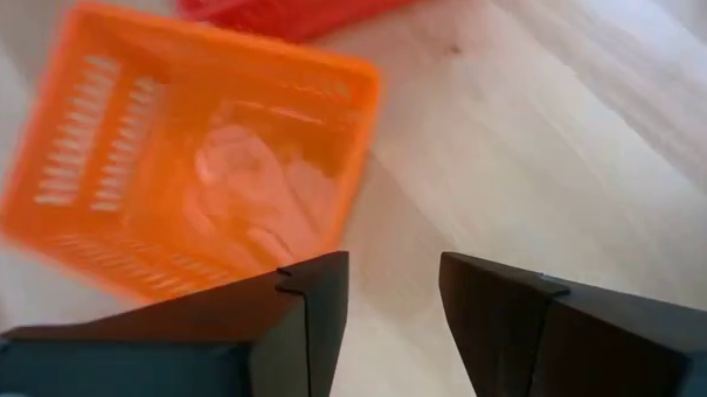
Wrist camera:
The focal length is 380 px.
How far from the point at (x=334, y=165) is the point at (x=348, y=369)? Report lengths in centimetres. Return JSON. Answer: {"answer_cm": 10.9}
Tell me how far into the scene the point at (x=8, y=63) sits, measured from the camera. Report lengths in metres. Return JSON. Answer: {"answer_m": 0.294}
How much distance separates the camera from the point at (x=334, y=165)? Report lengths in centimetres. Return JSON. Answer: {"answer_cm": 21.2}
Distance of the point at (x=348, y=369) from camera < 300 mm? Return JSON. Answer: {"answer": true}
